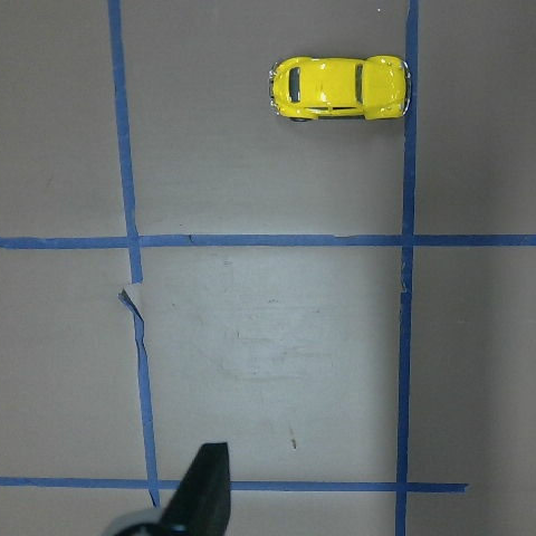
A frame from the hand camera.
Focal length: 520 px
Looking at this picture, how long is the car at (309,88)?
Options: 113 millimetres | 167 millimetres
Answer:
113 millimetres
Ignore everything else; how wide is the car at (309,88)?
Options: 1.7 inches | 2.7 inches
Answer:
1.7 inches
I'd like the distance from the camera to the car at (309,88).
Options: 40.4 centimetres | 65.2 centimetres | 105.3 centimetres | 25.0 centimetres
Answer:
40.4 centimetres
